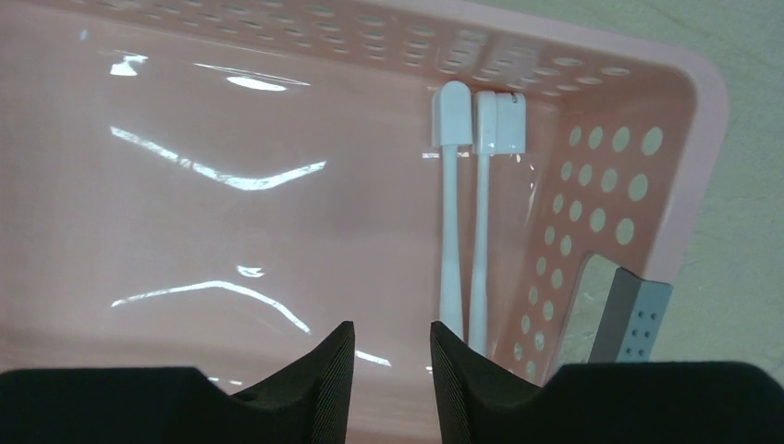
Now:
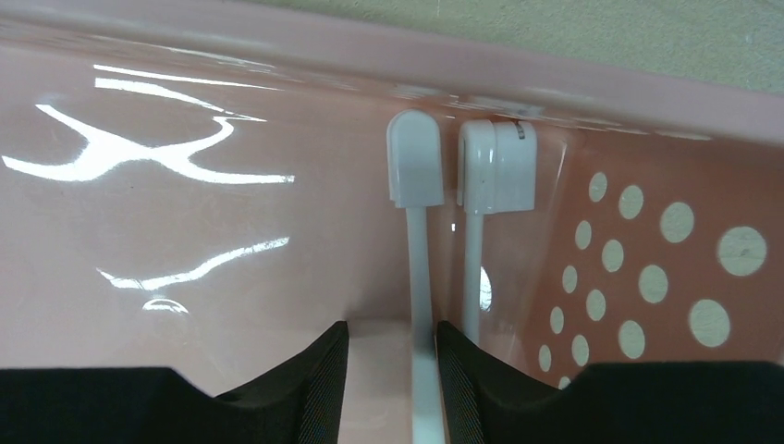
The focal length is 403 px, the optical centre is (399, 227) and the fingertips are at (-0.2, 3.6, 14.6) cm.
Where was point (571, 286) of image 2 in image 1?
[559, 207]
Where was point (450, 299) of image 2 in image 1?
[468, 226]
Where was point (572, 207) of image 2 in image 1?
[559, 154]
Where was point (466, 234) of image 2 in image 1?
[477, 171]
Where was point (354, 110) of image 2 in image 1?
[406, 90]
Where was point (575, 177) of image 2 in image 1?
[561, 134]
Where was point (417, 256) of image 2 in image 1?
[449, 189]
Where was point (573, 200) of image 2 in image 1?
[559, 149]
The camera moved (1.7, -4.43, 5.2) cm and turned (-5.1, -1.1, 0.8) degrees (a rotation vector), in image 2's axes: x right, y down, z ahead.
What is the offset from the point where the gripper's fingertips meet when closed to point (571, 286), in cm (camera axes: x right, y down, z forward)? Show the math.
Same point in image 1: (559, 207)
Lens distortion: small
Corrected for the turn = (559, 207) rotated by (5.1, 1.1, -0.8) degrees = (569, 168)
Parallax in y = 168 - 286 = -118 px
Pixels from centre = 168 - 227 = -59 px
Depth = (focal length * move down - pixels from centre * move ahead) / parallax = (403 * (-4.43) - (-59) * 5.2) / (-118) = (-1785.29 - (-306.8)) / (-118) = -1478.49 / (-118) = 12.5 cm
Right of the camera = (x - centre x) * depth / focal length = (571 - 399) * 12.5 / 403 = 5.3 cm
Down from the camera = (y - centre y) * depth / focal length = (286 - 227) * 12.5 / 403 = 1.8 cm
From the fingertips = (right, down, depth) - fingertips = (5.3, 1.8, 12.5) - (-0.2, 3.6, 14.6) = (5.5, -1.8, -2.1) cm
Would closing now pinch that exact spot? no
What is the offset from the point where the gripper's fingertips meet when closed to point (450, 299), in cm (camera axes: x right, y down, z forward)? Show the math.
Same point in image 1: (468, 226)
Lens distortion: small
Corrected for the turn = (468, 226) rotated by (5.1, 1.1, -0.8) degrees = (476, 189)
Parallax in y = 189 - 299 = -110 px
Pixels from centre = 189 - 227 = -38 px
Depth = (focal length * move down - pixels from centre * move ahead) / parallax = (403 * (-4.43) - (-38) * 5.2) / (-110) = (-1785.29 - (-197.6)) / (-110) = -1587.69 / (-110) = 14.4 cm
Right of the camera = (x - centre x) * depth / focal length = (450 - 399) * 14.4 / 403 = 1.8 cm
Down from the camera = (y - centre y) * depth / focal length = (299 - 227) * 14.4 / 403 = 2.6 cm
From the fingertips = (right, down, depth) - fingertips = (1.8, 2.6, 14.4) - (-0.2, 3.6, 14.6) = (2.0, -1.0, -0.2) cm
Would closing now pinch that exact spot? maybe
